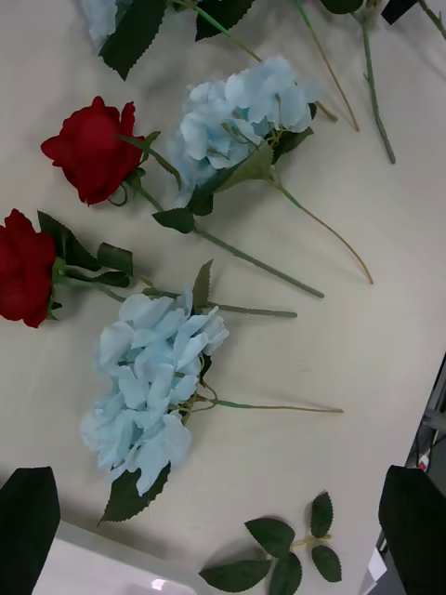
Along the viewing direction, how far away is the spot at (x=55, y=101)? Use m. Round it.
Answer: 0.34 m
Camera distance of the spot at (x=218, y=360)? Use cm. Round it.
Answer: 37 cm
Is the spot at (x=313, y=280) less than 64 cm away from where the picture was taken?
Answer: yes
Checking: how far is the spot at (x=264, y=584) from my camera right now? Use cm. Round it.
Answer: 37 cm
